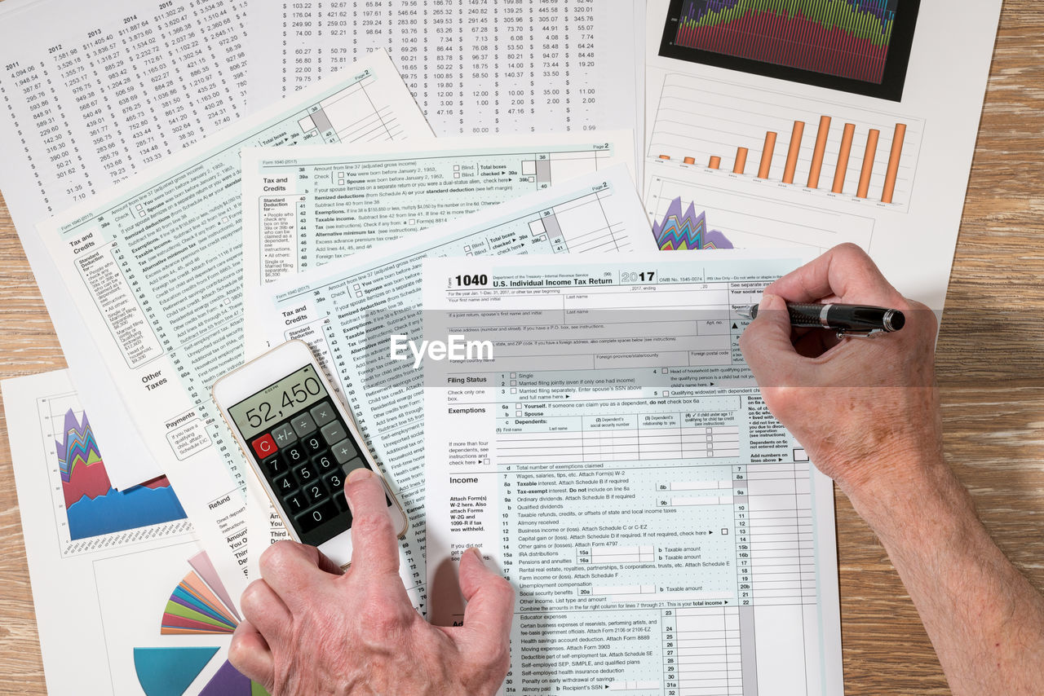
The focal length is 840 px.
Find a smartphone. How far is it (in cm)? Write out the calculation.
Pixel: (300, 445)
Opposite edges: (256, 359), (350, 559)
Size in pixels = sqrt((350 - 256)^2 + (559 - 359)^2) = 221 px
Real size: about 12.4 cm
Depth = focal length * real size / size in pixels = 840 * 12.4 / 221 = 47.1 cm
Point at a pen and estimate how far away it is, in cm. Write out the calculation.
Pixel: (842, 317)
Opposite edges: (741, 311), (904, 321)
Size in pixels = sqrt((904 - 741)^2 + (321 - 311)^2) = 163 px
Real size: about 7.8 cm
Depth = focal length * real size / size in pixels = 840 * 7.8 / 163 = 40.2 cm
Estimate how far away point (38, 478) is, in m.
0.507
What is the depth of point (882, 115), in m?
0.494
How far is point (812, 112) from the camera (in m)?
0.497
